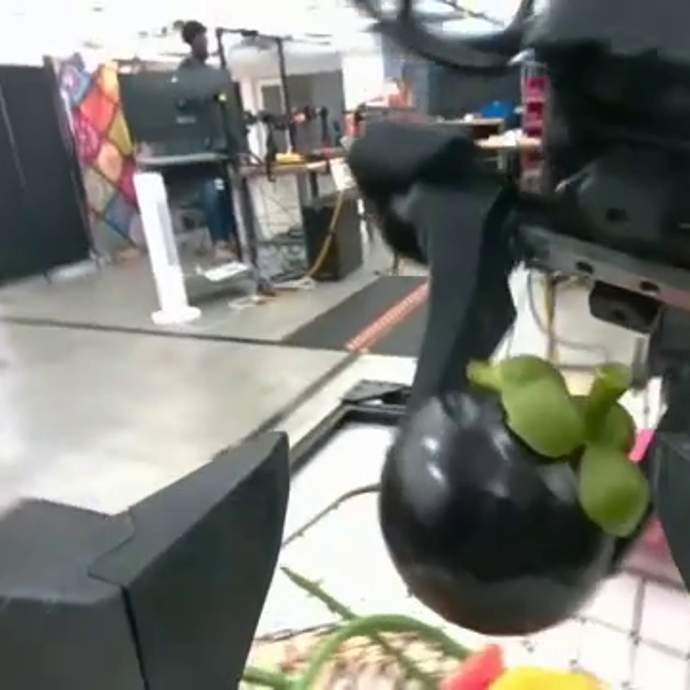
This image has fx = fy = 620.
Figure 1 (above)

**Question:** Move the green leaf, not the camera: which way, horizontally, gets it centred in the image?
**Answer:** left

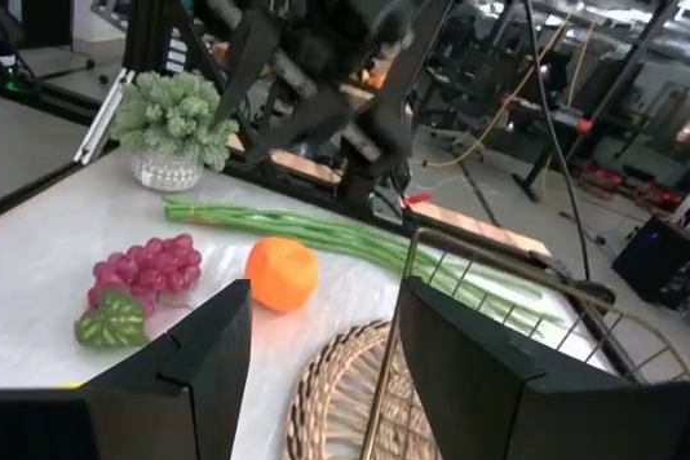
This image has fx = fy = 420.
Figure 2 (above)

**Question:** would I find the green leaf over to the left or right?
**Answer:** left

